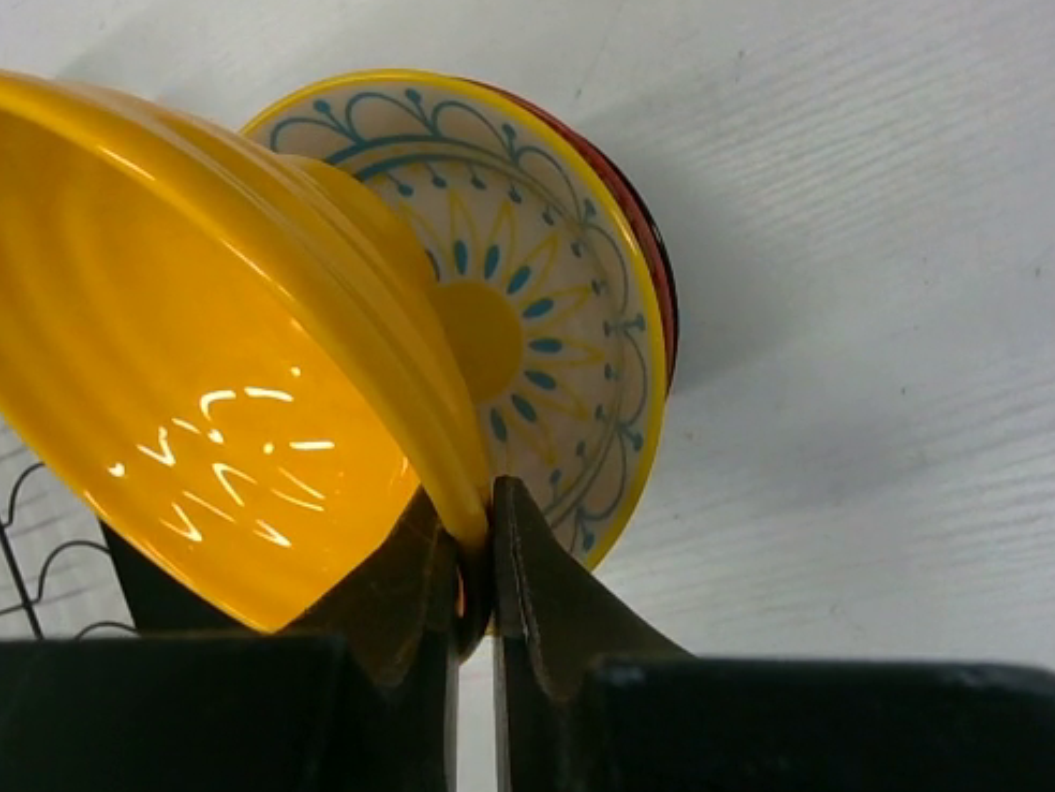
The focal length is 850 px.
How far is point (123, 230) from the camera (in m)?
0.155
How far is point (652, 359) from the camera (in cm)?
15.3
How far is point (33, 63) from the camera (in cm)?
35.0
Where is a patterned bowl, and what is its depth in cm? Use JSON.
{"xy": [532, 323], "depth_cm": 20.5}
